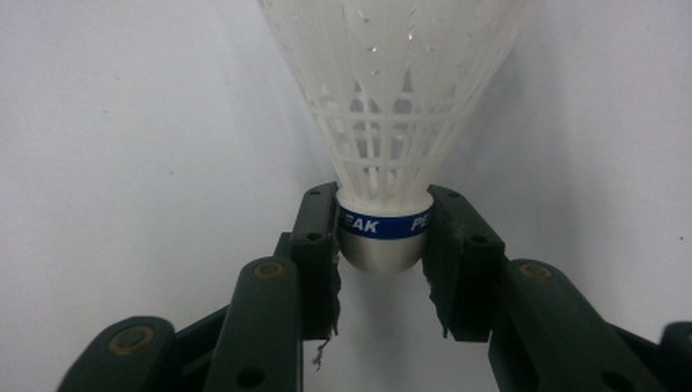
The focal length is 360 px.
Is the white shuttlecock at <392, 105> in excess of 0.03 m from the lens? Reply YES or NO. YES
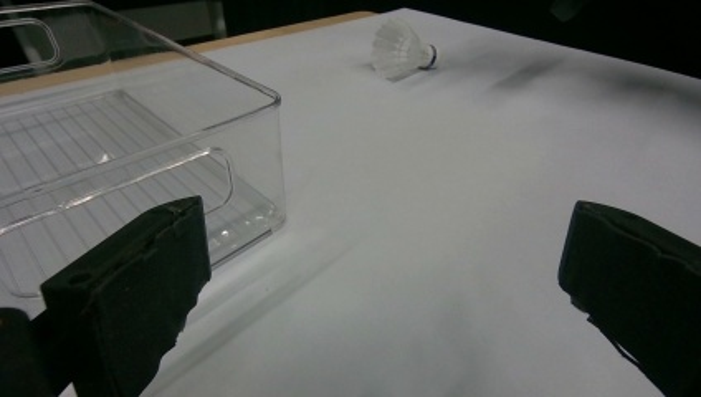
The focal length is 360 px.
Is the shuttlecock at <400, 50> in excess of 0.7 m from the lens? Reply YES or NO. NO
